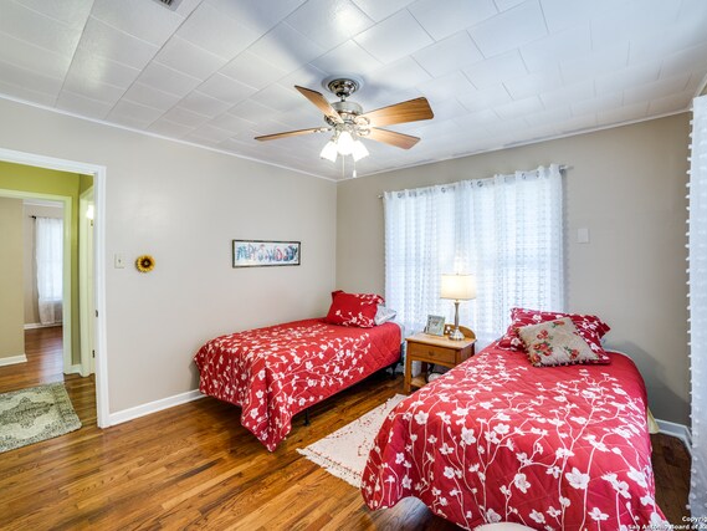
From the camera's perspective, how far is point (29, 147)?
7.67 ft

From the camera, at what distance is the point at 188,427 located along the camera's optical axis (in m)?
2.76

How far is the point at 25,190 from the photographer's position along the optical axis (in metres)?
3.56

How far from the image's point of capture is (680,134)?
2.71 metres

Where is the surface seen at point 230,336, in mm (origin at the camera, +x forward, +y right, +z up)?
(3244, -1193, -685)

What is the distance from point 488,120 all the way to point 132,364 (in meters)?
3.62

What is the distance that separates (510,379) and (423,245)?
6.85 feet

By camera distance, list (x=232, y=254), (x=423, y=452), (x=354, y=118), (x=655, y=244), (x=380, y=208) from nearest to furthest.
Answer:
1. (x=423, y=452)
2. (x=354, y=118)
3. (x=655, y=244)
4. (x=232, y=254)
5. (x=380, y=208)

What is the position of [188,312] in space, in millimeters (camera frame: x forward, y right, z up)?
(3244, -1611, -460)

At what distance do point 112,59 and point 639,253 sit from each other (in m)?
3.90

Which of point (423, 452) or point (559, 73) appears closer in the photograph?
point (423, 452)

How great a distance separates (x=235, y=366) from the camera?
9.04 ft

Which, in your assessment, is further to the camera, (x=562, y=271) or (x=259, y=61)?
(x=562, y=271)

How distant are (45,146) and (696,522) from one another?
4.54 meters

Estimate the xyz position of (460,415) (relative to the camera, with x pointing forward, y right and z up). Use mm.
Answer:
(1627, 496, -704)

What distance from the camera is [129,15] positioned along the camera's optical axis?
4.93 feet

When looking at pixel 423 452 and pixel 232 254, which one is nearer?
pixel 423 452

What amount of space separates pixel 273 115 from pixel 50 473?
287cm

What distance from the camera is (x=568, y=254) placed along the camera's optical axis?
3130 mm

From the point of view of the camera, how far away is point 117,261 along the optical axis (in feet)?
9.12

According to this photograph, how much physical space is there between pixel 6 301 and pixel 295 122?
456 centimetres

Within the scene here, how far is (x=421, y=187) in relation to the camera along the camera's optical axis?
4036 mm

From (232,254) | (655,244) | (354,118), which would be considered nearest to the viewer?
(354,118)
